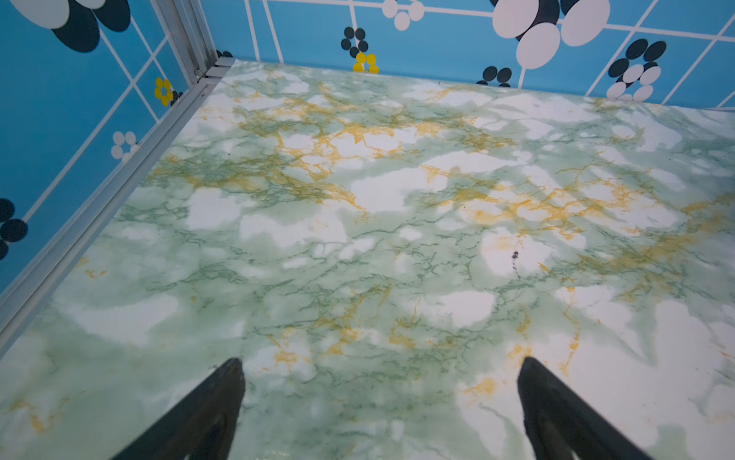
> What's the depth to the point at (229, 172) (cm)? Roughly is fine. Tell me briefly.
The estimated depth of the point at (229, 172) from the camera is 26 centimeters.
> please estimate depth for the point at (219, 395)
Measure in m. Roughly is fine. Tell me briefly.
The camera sees the point at (219, 395) at a depth of 0.09 meters.
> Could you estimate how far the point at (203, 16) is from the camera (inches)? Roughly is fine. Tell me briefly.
The z-distance from the camera to the point at (203, 16) is 14 inches.
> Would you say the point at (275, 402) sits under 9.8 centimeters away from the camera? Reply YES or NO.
NO.
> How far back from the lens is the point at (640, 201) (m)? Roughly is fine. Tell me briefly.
Along the camera's viewing axis, the point at (640, 201) is 0.26 meters out.
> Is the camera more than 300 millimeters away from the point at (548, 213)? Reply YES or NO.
NO.
